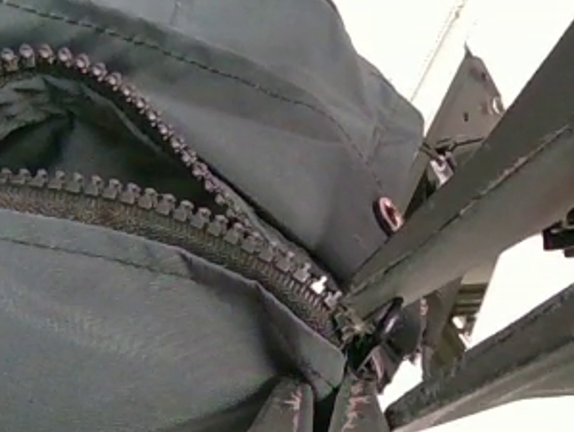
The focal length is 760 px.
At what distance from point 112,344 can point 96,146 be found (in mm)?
52

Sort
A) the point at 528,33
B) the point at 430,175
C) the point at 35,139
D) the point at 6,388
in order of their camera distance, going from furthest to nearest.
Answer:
the point at 528,33, the point at 430,175, the point at 35,139, the point at 6,388

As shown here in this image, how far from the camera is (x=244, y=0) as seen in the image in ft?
1.06

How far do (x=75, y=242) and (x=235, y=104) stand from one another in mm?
63

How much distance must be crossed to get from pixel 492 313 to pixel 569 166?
379 mm

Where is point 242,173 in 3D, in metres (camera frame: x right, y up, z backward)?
(-0.009, 0.009, -0.169)

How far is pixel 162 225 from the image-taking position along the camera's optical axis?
143 millimetres

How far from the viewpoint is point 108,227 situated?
14.4 centimetres

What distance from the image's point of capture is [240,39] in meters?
0.32

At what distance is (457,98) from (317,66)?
0.571 feet

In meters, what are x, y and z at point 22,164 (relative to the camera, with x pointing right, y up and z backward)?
(-0.057, 0.011, -0.172)

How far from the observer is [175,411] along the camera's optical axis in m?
0.14

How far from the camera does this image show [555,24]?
2.060 ft

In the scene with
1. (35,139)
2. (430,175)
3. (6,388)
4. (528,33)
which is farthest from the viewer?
(528,33)

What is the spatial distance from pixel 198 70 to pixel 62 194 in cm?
5.7

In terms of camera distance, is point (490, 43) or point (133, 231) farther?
point (490, 43)

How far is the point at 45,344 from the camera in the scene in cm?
13.6

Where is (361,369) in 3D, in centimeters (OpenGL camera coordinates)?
(1.4, -2.9, -14.1)

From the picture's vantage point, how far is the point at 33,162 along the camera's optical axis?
173 mm

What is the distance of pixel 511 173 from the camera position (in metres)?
0.13

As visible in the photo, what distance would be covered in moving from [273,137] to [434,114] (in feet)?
0.98

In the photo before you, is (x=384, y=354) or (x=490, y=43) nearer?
(x=384, y=354)

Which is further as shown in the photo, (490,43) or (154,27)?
(490,43)
